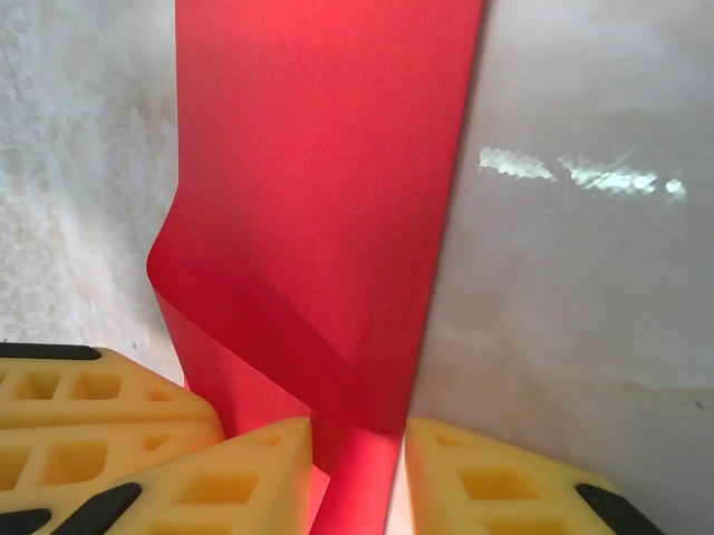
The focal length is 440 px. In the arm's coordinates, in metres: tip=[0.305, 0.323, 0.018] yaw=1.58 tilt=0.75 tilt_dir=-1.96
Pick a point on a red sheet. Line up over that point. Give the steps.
Red sheet: pixel (293, 255)
Where the gripper would land: (380, 424)
Offset right in the image ≈ -0.025 m
Offset up in the image ≈ 0.036 m
Image right, in the arm's axes = (cos(yaw), sin(yaw)) = (cos(1.58), sin(1.58)) = (-0.009, 1.000)
Image up, in the arm's axes = (-sin(yaw), cos(yaw)) = (-1.000, -0.009)
Move = offset right × image right + offset up × image up = -0.025 × (-0.009, 1.000) + 0.036 × (-1.000, -0.009) = (-0.036, -0.025) m
New position = tip + move = (0.305, 0.323) + (-0.036, -0.025) = (0.269, 0.298) m
Distance to move = √((-0.036)² + (-0.025)²) = 0.044 m
Lined up already (within 0.02 m)? 0.044 ≥ 0.02, so no
